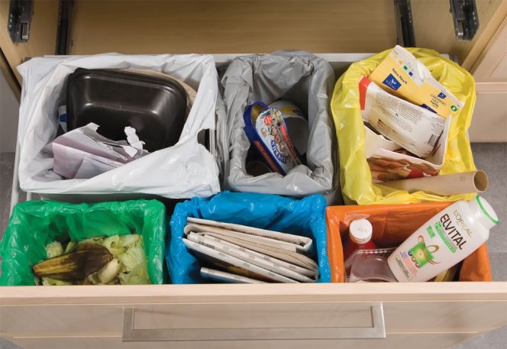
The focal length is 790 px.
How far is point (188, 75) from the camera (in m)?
1.335
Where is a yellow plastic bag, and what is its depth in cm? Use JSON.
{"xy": [356, 130], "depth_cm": 124.7}
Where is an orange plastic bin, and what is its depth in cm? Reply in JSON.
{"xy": [393, 234], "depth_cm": 131.2}
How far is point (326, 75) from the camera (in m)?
1.323
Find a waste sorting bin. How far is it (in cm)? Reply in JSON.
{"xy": [135, 174], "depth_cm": 120.2}
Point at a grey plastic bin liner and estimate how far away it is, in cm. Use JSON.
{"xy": [268, 89], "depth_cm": 141.5}
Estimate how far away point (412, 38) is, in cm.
148.7
